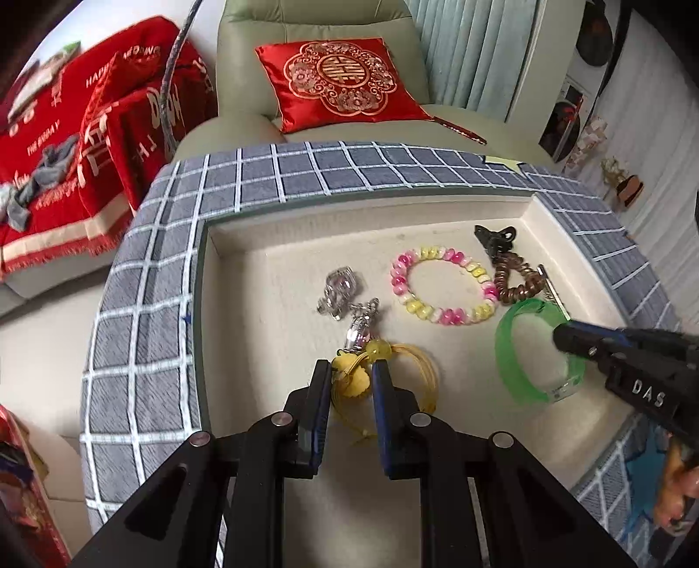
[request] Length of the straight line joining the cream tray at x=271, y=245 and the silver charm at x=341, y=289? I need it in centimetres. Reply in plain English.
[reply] The actual distance between the cream tray at x=271, y=245 and the silver charm at x=341, y=289 is close to 6.1 cm.
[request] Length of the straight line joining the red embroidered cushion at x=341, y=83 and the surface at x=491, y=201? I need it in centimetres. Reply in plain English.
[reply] The actual distance between the red embroidered cushion at x=341, y=83 and the surface at x=491, y=201 is close to 58.9 cm.
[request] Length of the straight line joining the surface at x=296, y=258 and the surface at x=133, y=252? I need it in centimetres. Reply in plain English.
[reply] The actual distance between the surface at x=296, y=258 and the surface at x=133, y=252 is close to 14.3 cm.
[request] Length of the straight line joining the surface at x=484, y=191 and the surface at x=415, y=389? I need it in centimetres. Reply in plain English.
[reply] The actual distance between the surface at x=484, y=191 and the surface at x=415, y=389 is close to 17.2 cm.
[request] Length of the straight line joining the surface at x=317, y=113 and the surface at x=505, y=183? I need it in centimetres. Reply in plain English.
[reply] The actual distance between the surface at x=317, y=113 and the surface at x=505, y=183 is close to 47.8 cm.
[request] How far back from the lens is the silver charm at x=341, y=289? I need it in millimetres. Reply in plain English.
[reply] Seen from the camera, the silver charm at x=341, y=289 lies at a depth of 151 mm.
